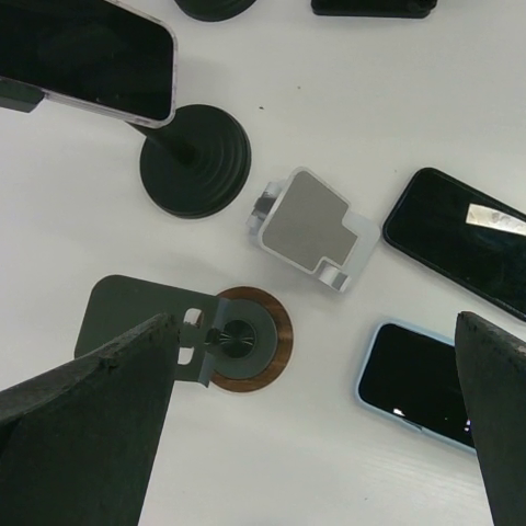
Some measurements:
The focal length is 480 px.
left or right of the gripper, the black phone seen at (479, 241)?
right
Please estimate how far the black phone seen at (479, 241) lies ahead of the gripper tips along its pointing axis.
18.0 centimetres
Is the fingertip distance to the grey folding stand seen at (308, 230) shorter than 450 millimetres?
yes
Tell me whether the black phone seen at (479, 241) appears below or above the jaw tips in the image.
above
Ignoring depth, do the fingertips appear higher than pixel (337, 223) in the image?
no
